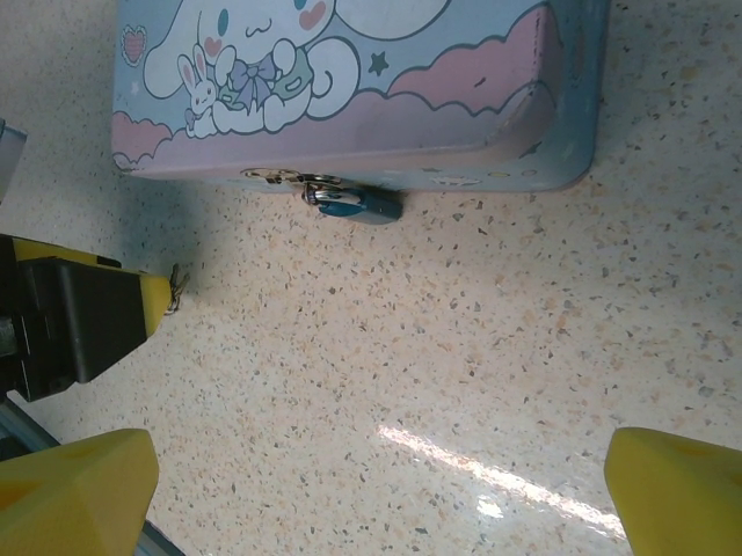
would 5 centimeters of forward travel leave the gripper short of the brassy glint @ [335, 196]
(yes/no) yes
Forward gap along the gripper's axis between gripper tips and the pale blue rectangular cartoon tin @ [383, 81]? 5.0 centimeters more.
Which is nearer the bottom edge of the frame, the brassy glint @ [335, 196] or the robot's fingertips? The robot's fingertips are closer to the bottom edge than the brassy glint @ [335, 196].
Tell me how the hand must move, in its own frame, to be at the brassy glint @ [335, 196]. The TCP reaches the brassy glint @ [335, 196] after a tool-frame translation of 1.5 centimeters left, 2.7 centimeters up and 9.3 centimeters forward.
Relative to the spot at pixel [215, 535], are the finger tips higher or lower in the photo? In the photo, the finger tips appear higher than the spot at pixel [215, 535].
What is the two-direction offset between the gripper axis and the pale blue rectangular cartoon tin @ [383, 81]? Move the gripper 0.1 centimeters right and 6.7 centimeters up.
